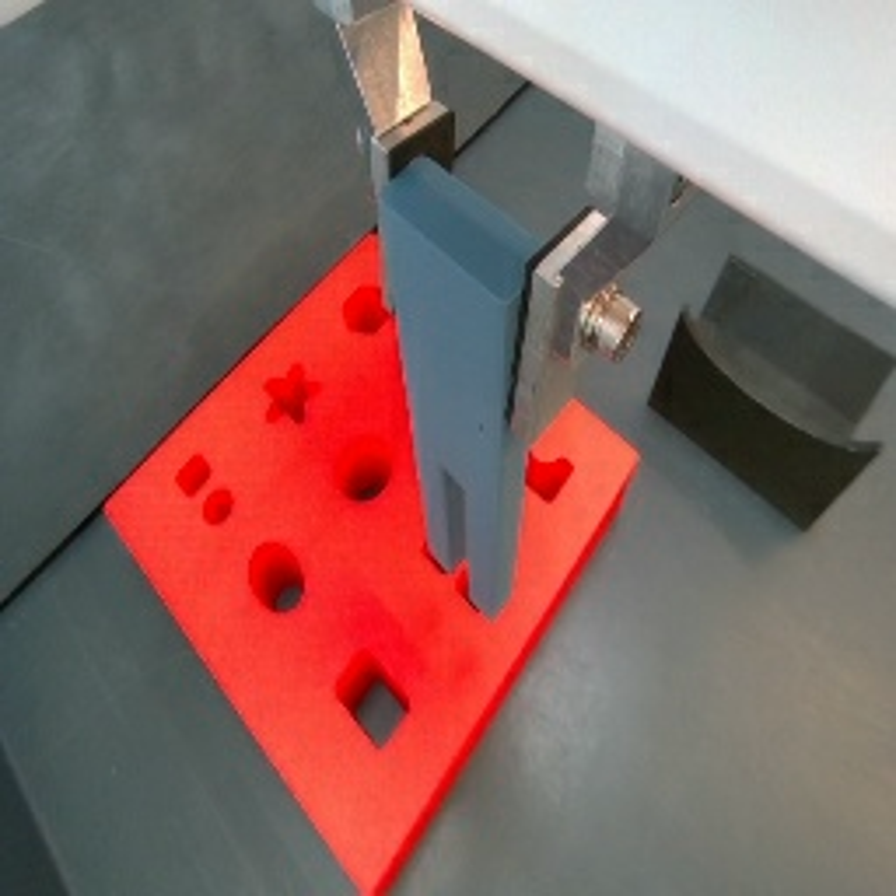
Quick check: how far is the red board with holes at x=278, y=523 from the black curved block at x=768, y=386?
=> Approx. 34.3 centimetres
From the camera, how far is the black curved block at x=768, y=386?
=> Approx. 38.9 centimetres
